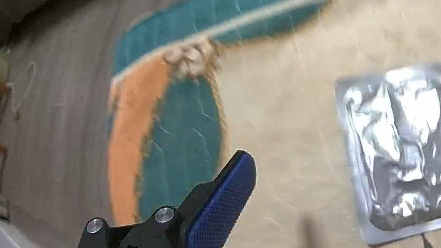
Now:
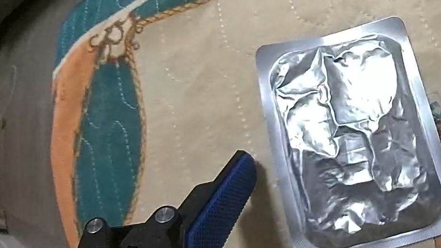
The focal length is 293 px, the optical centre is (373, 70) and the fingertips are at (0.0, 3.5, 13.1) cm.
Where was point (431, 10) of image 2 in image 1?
out of view
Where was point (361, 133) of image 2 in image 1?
[415, 144]
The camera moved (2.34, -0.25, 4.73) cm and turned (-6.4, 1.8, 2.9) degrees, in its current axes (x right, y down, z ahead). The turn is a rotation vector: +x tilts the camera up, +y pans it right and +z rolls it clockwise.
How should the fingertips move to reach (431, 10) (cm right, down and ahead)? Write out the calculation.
Same point in image 1: out of view, so can't triangulate
Estimated depth ≈ 13.7 cm
Right of the camera = (x − centre x) × depth / focal length = (431 − 373) × 13.7 / 293 = 2.7 cm
Down from the camera = (y − centre y) × depth / focal length = (10 − 70) × 13.7 / 293 = -2.8 cm
From the fingertips = (right, down, depth) − fingertips = (2.7, -2.8, 13.7) − (0.0, 3.5, 13.1) = (2.7, -6.3, 0.6) cm
Between the fingers? no
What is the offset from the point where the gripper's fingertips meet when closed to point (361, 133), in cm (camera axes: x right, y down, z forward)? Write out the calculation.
Same point in image 1: (415, 144)
Lens distortion: small
Corrected for the turn = (415, 144) rotated by (6.4, -1.8, -2.9) degrees = (408, 108)
Disparity in x = 408 − 361 = 47 px
Pixels from centre = 408 − 373 = 35 px
Depth = (focal length × move right − pixels from centre × move ahead) / disparity = (293 × 2.34 − 35 × 4.73) / 47 = (685.62 − 165.55) / 47 = 520.07 / 47 = 11.1 cm
Right of the camera = (x − centre x) × depth / focal length = (361 − 373) × 11.1 / 293 = -0.5 cm
Down from the camera = (y − centre y) × depth / focal length = (133 − 70) × 11.1 / 293 = 2.4 cm
From the fingertips = (right, down, depth) − fingertips = (-0.5, 2.4, 11.1) − (0.0, 3.5, 13.1) = (-0.5, -1.1, -2.0) cm
Between the fingers? maybe
